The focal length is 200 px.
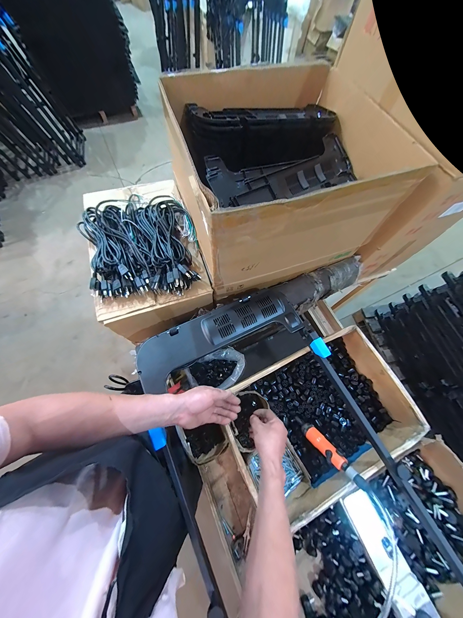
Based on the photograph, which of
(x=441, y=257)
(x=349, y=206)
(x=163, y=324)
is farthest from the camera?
(x=441, y=257)

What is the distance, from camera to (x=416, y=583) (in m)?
0.50

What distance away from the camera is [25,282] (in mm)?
1605

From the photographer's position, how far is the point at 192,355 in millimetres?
567

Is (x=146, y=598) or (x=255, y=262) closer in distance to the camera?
(x=146, y=598)

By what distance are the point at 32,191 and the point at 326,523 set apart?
3041 millimetres

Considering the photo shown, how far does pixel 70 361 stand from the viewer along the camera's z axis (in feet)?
4.64

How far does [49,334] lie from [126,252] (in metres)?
1.35

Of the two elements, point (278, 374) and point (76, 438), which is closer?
point (76, 438)

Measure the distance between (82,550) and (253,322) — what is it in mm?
496

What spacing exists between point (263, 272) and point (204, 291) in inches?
7.48

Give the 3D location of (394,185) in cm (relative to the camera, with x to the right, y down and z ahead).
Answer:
(38.7, -29.2, 48.2)

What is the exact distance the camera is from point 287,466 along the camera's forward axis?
2.067 feet

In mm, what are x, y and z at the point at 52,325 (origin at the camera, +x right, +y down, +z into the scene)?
(-1325, 125, 1510)

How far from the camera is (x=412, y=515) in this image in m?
0.60

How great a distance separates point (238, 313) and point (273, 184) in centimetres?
40.3

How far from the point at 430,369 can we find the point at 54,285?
2676 mm

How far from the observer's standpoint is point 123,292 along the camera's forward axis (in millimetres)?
602

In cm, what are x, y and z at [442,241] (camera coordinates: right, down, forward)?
(173.6, -55.8, 167.6)

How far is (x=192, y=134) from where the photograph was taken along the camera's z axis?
1.935 feet

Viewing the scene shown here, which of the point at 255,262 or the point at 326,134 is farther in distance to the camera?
the point at 326,134

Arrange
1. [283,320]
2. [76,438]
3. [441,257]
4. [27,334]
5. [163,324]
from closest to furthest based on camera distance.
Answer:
[76,438] < [283,320] < [163,324] < [27,334] < [441,257]

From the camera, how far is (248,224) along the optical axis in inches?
16.78
